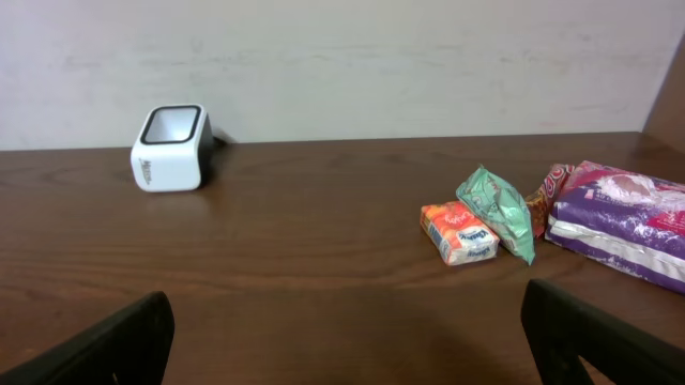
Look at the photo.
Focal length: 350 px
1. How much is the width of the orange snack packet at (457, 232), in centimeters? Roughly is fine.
roughly 5 cm
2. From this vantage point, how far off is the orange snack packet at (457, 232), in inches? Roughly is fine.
roughly 14 in
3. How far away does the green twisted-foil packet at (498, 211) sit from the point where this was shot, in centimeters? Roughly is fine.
roughly 35 cm
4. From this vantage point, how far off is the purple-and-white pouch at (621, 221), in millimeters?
roughly 316 mm
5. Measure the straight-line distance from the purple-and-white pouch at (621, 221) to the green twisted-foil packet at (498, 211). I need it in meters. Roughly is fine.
roughly 0.10 m
